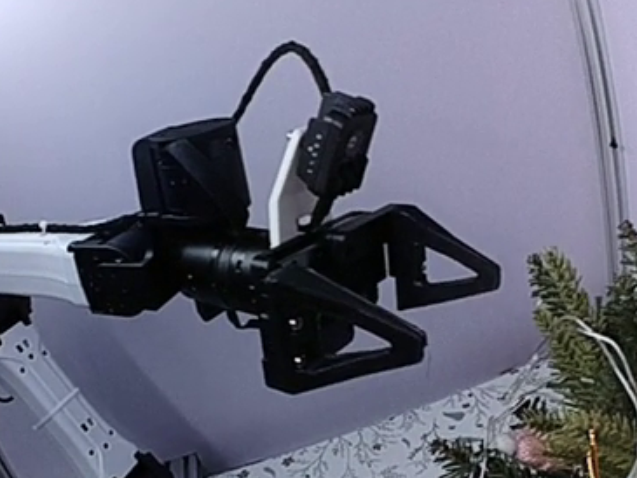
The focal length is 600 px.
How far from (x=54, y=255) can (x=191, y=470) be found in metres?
0.480

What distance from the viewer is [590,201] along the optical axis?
2.864 feet

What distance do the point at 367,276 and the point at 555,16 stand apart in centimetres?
63.5

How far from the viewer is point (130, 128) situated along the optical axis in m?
0.706

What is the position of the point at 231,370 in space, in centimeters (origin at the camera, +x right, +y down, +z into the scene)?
(-12.2, 18.4, 81.3)

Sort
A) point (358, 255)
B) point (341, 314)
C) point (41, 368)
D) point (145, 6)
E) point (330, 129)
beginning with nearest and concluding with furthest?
point (341, 314) < point (330, 129) < point (358, 255) < point (41, 368) < point (145, 6)

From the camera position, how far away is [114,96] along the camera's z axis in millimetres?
692

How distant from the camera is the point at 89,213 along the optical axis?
2.360 feet

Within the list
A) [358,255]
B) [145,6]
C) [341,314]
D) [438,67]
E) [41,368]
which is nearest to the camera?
[341,314]

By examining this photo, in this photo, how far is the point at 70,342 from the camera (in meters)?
0.752

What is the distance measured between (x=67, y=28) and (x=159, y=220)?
1.392 ft

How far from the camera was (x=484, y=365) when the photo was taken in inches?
35.30

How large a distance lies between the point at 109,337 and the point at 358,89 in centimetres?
46.7

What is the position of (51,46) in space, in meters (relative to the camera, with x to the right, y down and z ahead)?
(-0.327, -0.241, 0.659)

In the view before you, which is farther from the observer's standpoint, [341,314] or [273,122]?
[273,122]

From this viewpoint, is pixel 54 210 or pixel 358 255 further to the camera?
pixel 54 210

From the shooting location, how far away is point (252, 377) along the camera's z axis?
0.822 meters

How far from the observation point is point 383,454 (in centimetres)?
73.5

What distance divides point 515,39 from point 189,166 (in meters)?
0.609

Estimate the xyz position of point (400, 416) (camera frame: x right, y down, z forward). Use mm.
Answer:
(117, 248, 809)

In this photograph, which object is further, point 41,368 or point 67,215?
point 67,215

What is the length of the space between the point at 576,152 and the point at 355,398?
502 mm

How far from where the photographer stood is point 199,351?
31.35 inches
